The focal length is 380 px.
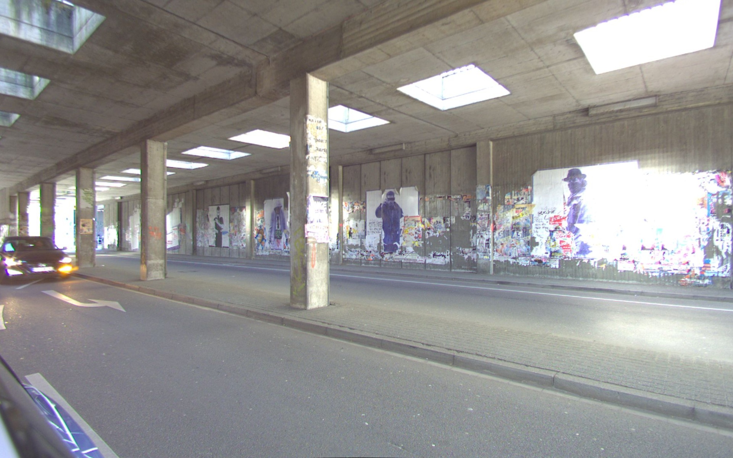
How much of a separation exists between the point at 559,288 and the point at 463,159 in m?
5.48

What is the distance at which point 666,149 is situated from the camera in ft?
32.8

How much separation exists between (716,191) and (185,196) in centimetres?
2849

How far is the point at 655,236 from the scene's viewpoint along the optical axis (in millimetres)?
10143

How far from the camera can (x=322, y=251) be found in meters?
6.83

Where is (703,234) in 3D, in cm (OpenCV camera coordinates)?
(858, 17, 952)

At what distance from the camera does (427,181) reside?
14.7 meters

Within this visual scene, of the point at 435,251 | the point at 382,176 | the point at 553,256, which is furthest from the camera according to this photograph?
the point at 382,176

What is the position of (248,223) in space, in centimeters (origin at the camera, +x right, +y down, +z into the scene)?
(-650, -27, 2212)

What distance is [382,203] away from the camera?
52.8ft

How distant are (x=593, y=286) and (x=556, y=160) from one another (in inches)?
153

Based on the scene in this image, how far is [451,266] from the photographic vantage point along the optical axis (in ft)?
46.1

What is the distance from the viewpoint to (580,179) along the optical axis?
11290mm

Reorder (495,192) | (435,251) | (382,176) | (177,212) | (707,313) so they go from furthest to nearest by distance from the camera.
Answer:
(177,212)
(382,176)
(435,251)
(495,192)
(707,313)

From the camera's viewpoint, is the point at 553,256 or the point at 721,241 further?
the point at 553,256

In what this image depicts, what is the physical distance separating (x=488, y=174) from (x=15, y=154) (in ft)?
62.3

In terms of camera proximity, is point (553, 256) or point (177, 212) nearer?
point (553, 256)

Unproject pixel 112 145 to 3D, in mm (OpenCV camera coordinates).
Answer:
(-8554, -2742, 13137)

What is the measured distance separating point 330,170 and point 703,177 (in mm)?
9493

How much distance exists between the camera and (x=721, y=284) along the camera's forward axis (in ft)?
30.6

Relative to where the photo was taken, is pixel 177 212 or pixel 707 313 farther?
pixel 177 212

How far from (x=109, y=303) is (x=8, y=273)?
656 centimetres

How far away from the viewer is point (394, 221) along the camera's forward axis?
15.7 meters
